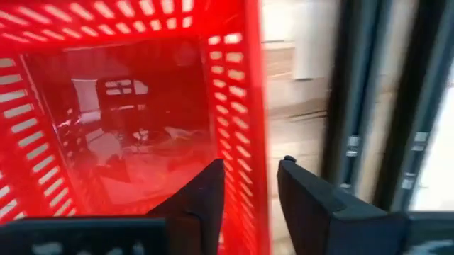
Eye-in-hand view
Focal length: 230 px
Query: How far forward until the jaws are level with the red basket @ column 131, row 74?
Result: about 25 mm
Query: In the image from the wrist camera, what shift lines the gripper up on the red basket @ column 131, row 74?
Result: 62 mm left / 40 mm up
